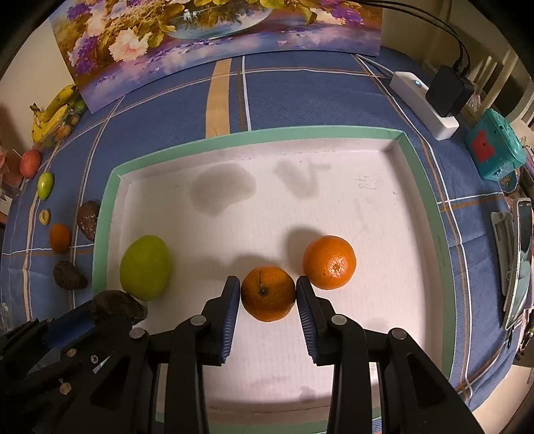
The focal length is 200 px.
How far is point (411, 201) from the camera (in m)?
0.151
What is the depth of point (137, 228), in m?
0.163
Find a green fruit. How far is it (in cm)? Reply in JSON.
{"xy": [145, 264], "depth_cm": 11.8}
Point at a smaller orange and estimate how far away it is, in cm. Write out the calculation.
Pixel: (329, 262)
Endpoints: (329, 235), (329, 289)
Span in pixels = 289 - 235 = 54 px
Physical span ≈ 3.4 cm
Depth = focal length × physical span / span in pixels = 200 × 3.4 / 54 = 12.6 cm
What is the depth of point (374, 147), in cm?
16.6
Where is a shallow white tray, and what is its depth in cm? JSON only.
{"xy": [232, 204], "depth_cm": 16.3}
